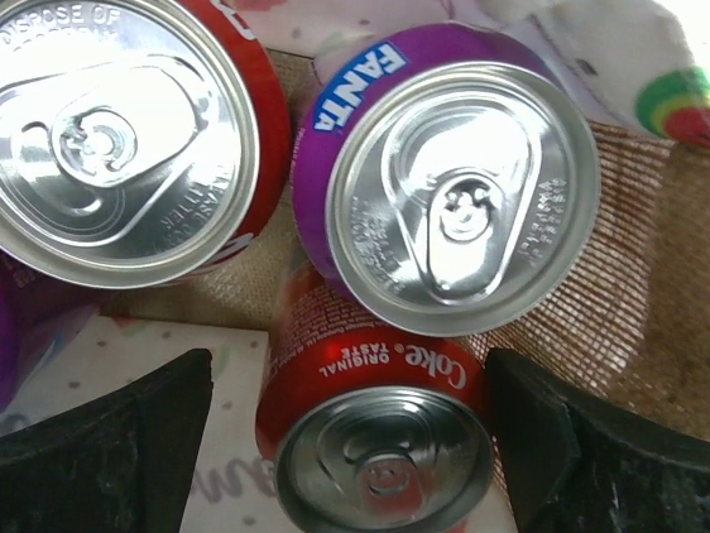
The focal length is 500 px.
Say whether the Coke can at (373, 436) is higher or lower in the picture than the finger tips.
lower

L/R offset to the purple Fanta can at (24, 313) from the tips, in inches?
left: 3.0

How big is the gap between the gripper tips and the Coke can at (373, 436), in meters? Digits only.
0.041

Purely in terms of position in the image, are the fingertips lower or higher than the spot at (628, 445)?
higher

